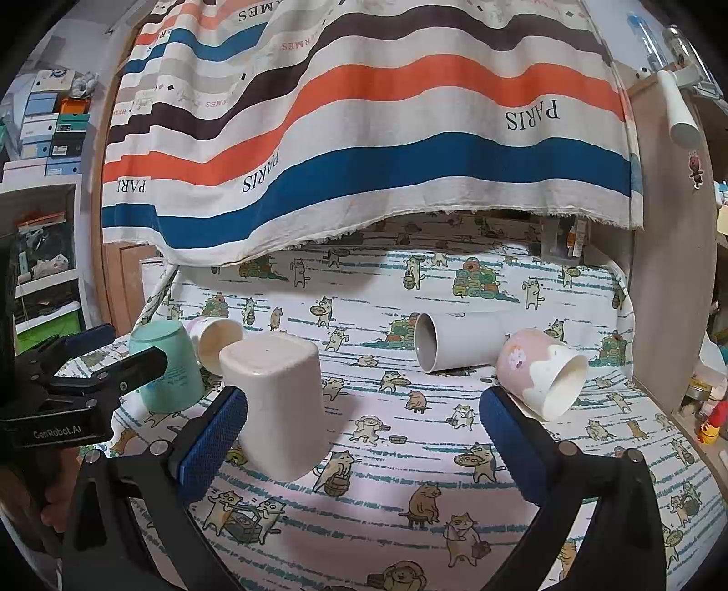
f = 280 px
The range from the camera to the spot at pixel (141, 378) is 0.118 m.
The camera's distance to the spot at pixel (574, 420) comes out to 0.234 m.
Given the pink cup at pixel (538, 373) and the spot at pixel (377, 267), the farther one from the lens is the spot at pixel (377, 267).
Between the spot at pixel (485, 356) and the spot at pixel (474, 486), the object deeper in the scene is the spot at pixel (485, 356).
Measured from the camera, the spot at pixel (357, 107) is 0.315 m away.
In this image, the depth of the spot at pixel (336, 180) is roughly 0.334 m.
